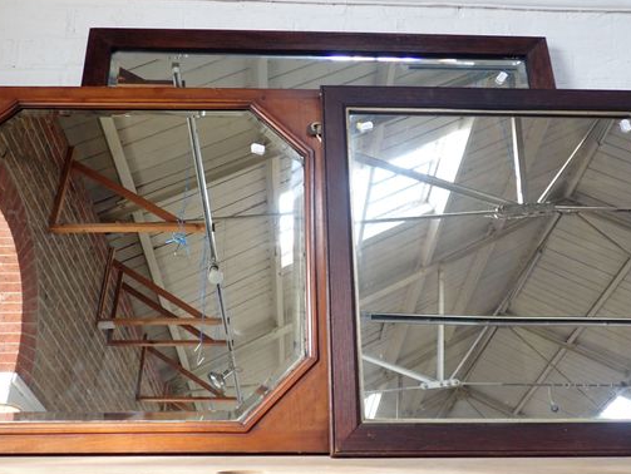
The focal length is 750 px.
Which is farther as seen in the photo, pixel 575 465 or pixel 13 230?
pixel 13 230

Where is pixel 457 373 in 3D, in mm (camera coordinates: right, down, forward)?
(294, 283, 1551)

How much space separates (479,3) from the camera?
80.4 inches

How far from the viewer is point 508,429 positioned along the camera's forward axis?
135 centimetres

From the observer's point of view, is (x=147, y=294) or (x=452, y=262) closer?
(x=452, y=262)

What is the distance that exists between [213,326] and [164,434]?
0.78 m

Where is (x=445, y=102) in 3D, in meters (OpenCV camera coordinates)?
(0.29, -0.30, 1.70)

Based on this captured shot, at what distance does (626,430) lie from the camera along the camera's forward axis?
1376 millimetres

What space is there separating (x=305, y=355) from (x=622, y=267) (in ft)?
2.61

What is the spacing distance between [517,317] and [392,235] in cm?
35

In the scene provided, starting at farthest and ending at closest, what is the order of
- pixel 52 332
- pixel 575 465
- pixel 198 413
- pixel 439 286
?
pixel 52 332, pixel 439 286, pixel 198 413, pixel 575 465

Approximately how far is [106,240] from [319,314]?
0.96 meters

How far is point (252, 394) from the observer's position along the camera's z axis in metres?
1.48

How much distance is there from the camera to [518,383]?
1.58 metres

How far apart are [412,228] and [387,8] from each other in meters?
0.63

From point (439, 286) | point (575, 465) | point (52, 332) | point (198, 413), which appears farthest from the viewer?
point (52, 332)

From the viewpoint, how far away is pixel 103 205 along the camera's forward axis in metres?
2.06

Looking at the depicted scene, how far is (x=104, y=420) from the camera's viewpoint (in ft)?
4.55

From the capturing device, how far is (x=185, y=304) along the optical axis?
2181 millimetres

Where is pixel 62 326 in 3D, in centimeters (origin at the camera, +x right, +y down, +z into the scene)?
(-73, 26, 214)

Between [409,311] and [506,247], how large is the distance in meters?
0.36

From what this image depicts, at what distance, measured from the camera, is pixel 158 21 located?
1.96 meters

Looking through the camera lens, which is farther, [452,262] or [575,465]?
[452,262]
